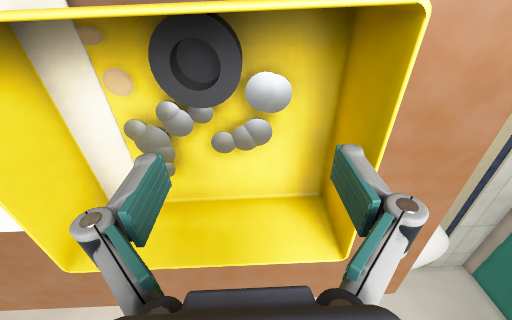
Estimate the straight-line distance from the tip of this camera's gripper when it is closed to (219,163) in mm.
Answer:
121

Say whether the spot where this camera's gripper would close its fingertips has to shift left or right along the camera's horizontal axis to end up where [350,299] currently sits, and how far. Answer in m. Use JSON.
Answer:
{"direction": "right", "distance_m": 0.029}

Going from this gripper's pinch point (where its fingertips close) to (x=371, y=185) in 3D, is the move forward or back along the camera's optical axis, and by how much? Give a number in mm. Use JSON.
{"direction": "back", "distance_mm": 35}

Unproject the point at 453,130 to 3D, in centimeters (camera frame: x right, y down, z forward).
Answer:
(20.4, -3.0, 24.0)

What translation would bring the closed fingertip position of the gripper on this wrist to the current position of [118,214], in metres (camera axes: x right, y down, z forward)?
(-0.052, 0.019, -0.043)

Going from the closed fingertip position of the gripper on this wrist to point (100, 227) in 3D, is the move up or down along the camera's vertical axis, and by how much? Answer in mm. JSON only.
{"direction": "down", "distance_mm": 22}

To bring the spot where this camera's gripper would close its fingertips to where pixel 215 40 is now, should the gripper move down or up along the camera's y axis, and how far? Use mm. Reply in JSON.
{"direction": "up", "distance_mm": 84}

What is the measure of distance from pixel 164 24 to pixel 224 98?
0.061 meters

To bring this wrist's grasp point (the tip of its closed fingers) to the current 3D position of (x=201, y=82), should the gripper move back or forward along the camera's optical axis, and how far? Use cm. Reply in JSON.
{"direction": "forward", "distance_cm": 5.5}

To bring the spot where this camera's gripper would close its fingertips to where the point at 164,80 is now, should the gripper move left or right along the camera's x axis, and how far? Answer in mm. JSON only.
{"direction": "left", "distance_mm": 64}

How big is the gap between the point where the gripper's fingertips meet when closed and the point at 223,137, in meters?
0.084

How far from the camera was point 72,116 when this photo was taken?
21.4cm

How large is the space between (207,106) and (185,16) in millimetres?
62

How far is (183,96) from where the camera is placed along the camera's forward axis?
0.179 metres

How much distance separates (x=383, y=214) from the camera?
8.8 centimetres

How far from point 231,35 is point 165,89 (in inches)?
2.50

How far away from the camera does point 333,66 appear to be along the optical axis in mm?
196

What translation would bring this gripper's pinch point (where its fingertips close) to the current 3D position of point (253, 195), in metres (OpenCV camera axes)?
(0.000, 0.040, 0.143)

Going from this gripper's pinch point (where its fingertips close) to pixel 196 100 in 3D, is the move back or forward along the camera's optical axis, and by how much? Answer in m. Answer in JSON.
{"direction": "forward", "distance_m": 0.045}

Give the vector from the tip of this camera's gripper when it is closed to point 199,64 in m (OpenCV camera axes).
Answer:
(-0.041, -0.078, 0.047)
